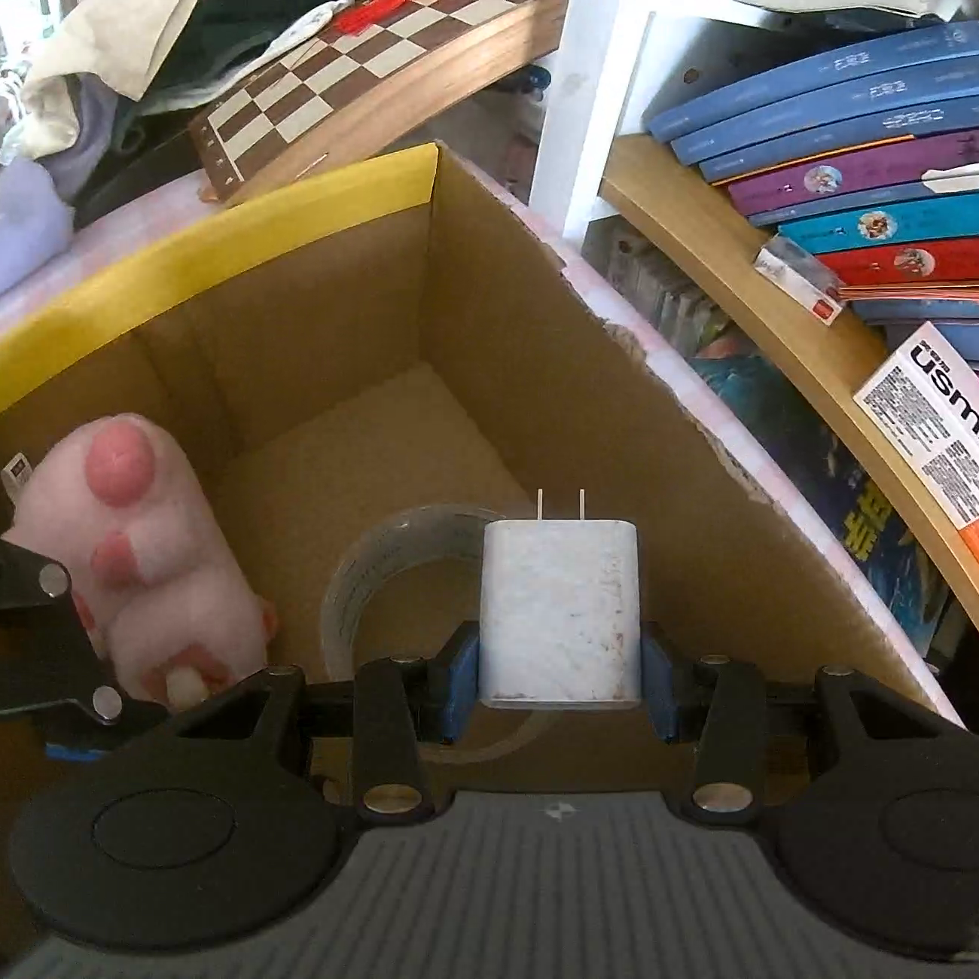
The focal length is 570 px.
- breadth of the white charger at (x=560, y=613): 38 millimeters
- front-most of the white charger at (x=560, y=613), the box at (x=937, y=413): the white charger
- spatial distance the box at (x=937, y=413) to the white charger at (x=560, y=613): 201 millimeters
